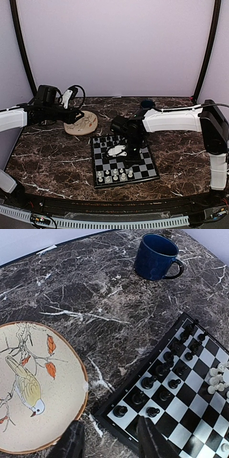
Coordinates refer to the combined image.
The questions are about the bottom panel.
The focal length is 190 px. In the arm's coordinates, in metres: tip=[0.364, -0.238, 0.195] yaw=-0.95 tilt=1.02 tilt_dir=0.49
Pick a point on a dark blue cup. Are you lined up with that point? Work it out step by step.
Dark blue cup: pixel (155, 256)
Where the gripper would land, going straight down: (86, 433)
Offset right in the image ≈ 0.124 m
Offset up in the image ≈ 0.325 m
Image right, in the arm's axes = (cos(yaw), sin(yaw)) = (cos(-0.95), sin(-0.95)) = (0.582, -0.813)
Image up, in the arm's axes = (-sin(yaw), cos(yaw)) = (0.813, 0.582)
Move = offset right * image right + offset up * image up = 0.124 * (0.582, -0.813) + 0.325 * (0.813, 0.582) = (0.336, 0.088) m
New position = tip + move = (0.364, -0.238) + (0.336, 0.088) = (0.700, -0.150) m
Distance to move = sqrt(0.336^2 + 0.088^2) = 0.347 m
Lined up (within 0.02 m)? 0.347 >= 0.02, so no
